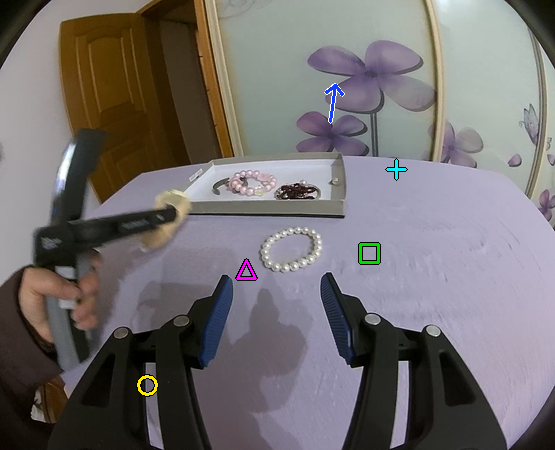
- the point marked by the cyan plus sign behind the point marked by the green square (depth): 15.6 cm
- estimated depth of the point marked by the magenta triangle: 22.9 cm
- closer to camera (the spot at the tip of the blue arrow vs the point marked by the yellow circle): the point marked by the yellow circle
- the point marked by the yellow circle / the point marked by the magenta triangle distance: 16.5 cm
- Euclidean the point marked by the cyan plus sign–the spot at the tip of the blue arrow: 44.7 cm
